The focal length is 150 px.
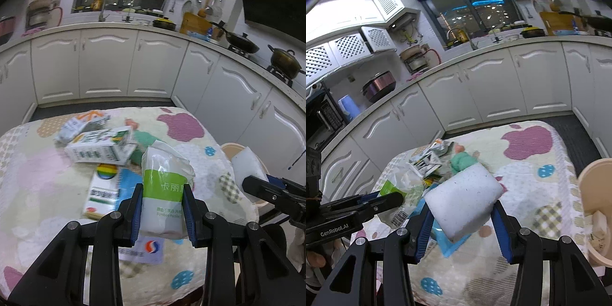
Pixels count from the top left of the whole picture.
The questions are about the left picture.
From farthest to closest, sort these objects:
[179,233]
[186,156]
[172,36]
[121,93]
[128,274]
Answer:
[121,93] > [172,36] > [186,156] > [128,274] > [179,233]

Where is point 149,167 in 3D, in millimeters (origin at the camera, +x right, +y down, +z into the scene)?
(-3, 11, 114)

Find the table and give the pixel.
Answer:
[35,188]

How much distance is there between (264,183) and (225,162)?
0.713 ft

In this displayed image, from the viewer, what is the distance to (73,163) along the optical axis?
9.40 inches

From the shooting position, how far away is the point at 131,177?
208 mm

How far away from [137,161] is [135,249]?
138 mm

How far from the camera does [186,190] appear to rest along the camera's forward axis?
10.5cm

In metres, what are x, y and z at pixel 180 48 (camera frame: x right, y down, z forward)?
(0.227, -0.944, 1.039)

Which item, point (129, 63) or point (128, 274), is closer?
point (128, 274)

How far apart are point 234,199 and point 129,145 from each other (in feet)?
0.759

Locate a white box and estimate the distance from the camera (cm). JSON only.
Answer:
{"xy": [103, 188], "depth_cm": 19.4}

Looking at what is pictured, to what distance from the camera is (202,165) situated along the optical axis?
29.7cm

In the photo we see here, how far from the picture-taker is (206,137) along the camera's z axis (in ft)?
1.207

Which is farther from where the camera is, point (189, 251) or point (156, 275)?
point (189, 251)

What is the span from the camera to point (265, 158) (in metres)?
0.570

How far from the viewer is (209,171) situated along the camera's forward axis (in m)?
0.291

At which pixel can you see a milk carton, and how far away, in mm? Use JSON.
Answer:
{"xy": [100, 147], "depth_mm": 182}

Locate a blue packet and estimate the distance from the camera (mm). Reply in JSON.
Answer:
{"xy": [129, 181], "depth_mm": 202}

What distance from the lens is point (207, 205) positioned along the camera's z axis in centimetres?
23.6

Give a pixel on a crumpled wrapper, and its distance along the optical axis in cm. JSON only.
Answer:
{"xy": [79, 125], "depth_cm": 24.4}

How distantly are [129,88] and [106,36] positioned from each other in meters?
0.560
